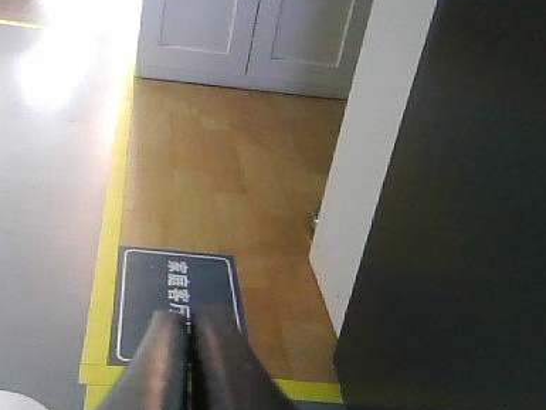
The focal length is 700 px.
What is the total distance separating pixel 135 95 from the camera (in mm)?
2788

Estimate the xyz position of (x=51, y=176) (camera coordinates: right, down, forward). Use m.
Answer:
(-0.680, -0.086, 2.089)

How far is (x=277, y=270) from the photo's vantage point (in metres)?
1.85

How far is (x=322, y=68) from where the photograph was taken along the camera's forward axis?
3110 mm

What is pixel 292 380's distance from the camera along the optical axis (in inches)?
59.10

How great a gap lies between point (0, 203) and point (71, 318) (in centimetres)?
55.3

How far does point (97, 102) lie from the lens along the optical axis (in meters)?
2.67

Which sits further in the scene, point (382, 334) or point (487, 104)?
point (382, 334)

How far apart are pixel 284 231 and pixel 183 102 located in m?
0.99

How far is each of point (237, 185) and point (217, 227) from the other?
0.943 feet

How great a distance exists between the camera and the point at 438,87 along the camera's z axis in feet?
3.74

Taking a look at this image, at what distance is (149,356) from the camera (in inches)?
3.79

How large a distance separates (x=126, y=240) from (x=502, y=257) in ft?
3.78

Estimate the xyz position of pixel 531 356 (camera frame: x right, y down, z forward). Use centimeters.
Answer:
(29.0, 17.2, 84.8)

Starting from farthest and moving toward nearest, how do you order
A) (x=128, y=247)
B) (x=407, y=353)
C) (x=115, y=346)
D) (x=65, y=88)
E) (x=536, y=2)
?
(x=65, y=88)
(x=128, y=247)
(x=115, y=346)
(x=407, y=353)
(x=536, y=2)

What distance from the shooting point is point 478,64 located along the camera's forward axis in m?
1.02

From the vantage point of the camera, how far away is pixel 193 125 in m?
2.61

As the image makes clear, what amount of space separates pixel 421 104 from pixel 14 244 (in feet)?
3.60

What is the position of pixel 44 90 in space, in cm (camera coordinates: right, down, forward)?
(-90.7, -45.9, 269.1)

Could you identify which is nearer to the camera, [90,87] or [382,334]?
[382,334]

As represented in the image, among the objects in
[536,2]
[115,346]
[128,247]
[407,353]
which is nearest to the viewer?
[536,2]

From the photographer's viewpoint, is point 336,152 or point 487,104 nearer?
point 487,104

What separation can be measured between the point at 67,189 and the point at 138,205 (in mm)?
222
